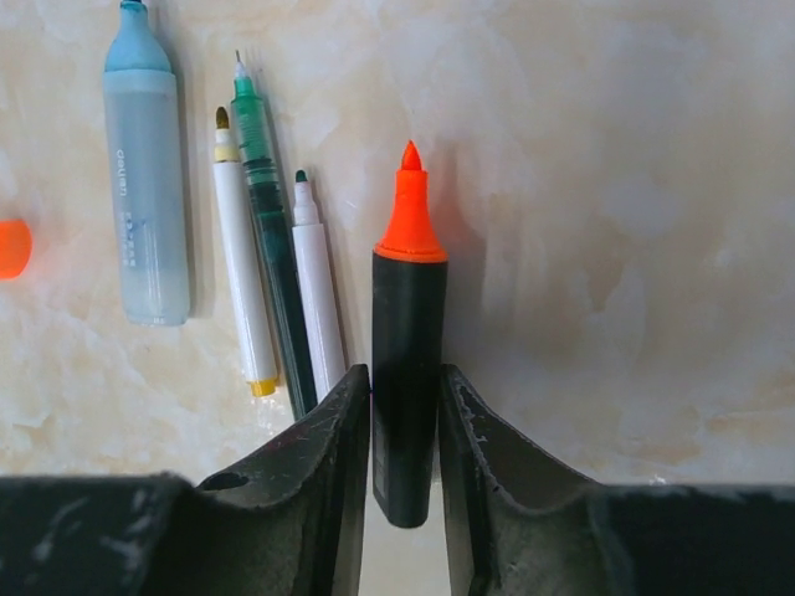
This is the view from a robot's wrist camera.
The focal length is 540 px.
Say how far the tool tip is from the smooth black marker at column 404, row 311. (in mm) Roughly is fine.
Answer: approx. 25 millimeters
